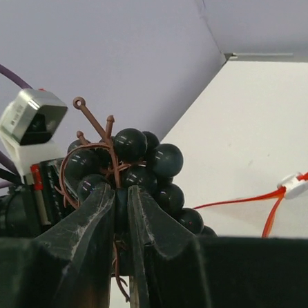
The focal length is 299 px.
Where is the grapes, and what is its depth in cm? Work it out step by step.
Pixel: (132, 171)
Opposite edges: (122, 174), (156, 183)
Size in pixels = √((156 − 122)² + (183 − 174)²) = 35 px
True size ≈ 1.7 cm
Distance from the camera = focal length × true size ÷ size in pixels = 299 × 1.7 ÷ 35 = 14.5 cm
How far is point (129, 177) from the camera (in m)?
0.14
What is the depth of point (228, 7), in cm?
70.7
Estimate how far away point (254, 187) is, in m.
0.52
